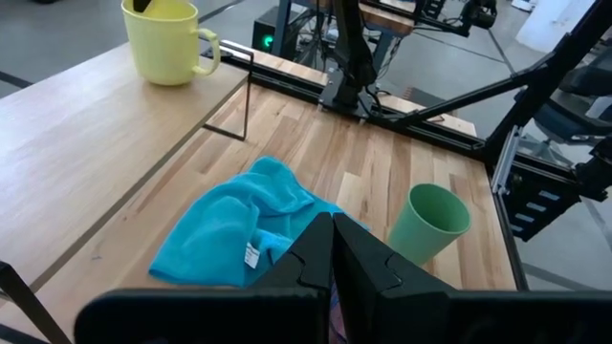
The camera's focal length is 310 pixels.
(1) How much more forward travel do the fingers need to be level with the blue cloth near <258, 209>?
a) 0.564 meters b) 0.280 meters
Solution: b) 0.280 meters
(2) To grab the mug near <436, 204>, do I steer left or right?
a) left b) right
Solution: b) right
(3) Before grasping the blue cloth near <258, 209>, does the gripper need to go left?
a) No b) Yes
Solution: b) Yes
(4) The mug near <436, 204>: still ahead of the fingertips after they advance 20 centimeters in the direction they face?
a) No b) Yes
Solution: b) Yes
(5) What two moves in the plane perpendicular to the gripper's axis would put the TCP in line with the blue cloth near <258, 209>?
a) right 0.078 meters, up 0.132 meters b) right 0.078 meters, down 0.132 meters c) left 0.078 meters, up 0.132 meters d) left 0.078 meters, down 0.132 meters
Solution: d) left 0.078 meters, down 0.132 meters
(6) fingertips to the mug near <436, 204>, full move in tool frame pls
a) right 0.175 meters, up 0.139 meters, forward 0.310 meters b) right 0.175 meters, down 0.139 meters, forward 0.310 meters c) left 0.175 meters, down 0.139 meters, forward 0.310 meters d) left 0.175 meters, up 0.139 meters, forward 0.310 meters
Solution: b) right 0.175 meters, down 0.139 meters, forward 0.310 meters
